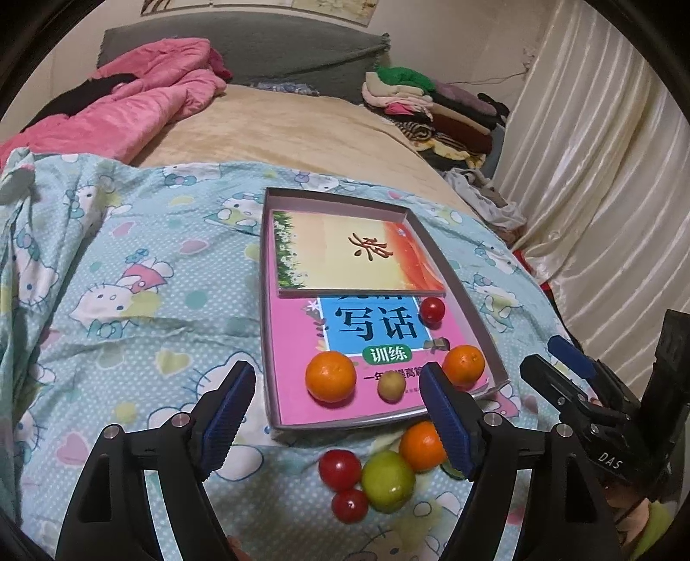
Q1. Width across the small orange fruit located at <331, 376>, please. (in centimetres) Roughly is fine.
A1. 4

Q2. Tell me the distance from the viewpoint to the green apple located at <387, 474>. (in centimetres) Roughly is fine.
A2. 15

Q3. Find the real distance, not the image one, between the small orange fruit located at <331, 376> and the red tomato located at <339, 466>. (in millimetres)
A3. 64

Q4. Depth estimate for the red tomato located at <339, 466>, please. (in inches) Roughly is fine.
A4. 6

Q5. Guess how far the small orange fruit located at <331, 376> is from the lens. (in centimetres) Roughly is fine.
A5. 18

